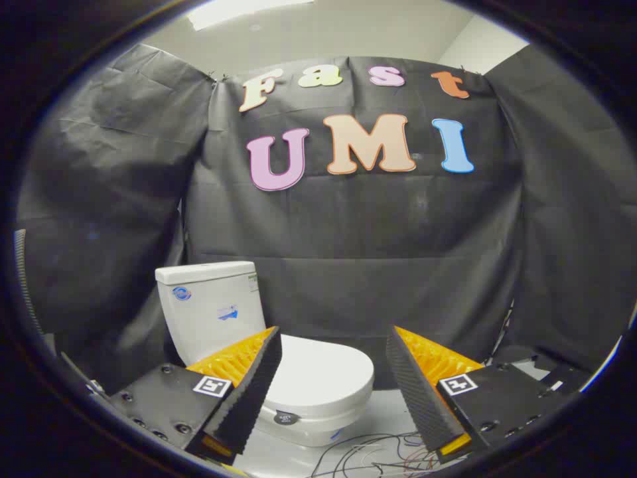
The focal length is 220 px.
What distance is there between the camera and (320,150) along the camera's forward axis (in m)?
0.790

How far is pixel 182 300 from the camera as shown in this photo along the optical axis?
0.433m

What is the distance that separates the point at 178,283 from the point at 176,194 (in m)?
0.618

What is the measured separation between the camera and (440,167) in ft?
2.316

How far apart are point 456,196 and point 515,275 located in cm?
51.2

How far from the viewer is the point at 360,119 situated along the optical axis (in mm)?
742

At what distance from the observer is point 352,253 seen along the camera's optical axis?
817 mm

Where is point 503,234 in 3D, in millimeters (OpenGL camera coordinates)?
(788, 36, -683)

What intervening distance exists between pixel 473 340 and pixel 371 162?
99.6 cm

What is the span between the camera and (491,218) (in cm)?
70.3

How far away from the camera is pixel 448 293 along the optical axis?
73.5cm

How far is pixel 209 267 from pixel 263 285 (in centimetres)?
38.1

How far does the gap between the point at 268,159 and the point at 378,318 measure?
0.885 metres

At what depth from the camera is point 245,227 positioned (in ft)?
2.959

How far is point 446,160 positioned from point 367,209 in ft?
1.324

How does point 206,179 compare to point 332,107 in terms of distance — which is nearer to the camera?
point 332,107

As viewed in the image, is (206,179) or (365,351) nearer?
(365,351)

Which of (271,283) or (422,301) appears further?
(271,283)

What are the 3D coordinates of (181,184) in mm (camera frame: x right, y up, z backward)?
(-649, 295, -848)

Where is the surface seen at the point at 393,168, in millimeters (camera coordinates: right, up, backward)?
(270, 304, -733)

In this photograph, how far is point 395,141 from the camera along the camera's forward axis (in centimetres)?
72.0
